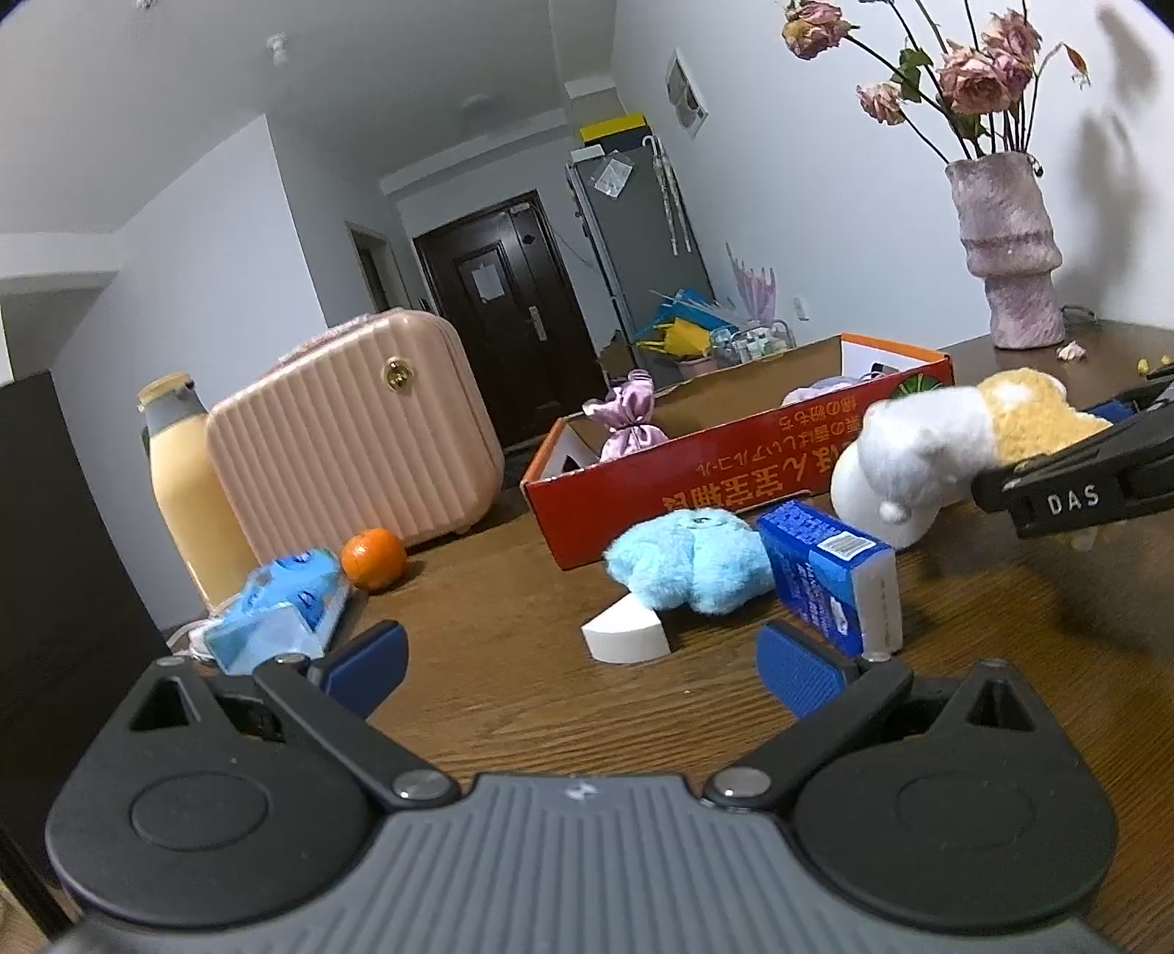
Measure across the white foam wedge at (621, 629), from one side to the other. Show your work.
True size ≈ 3.2 cm
Edge pixels: (612, 605), (635, 662)
Size in pixels = √((635 - 612)² + (662 - 605)²) = 61 px
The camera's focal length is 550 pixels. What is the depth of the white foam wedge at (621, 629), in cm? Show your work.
Distance = focal length × true size / size in pixels = 550 × 3.2 / 61 = 28.9 cm
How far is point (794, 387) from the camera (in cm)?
55.4
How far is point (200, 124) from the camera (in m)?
1.834
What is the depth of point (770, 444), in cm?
35.4
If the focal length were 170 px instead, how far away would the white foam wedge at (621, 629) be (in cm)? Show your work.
Distance = focal length × true size / size in pixels = 170 × 3.2 / 61 = 8.9 cm
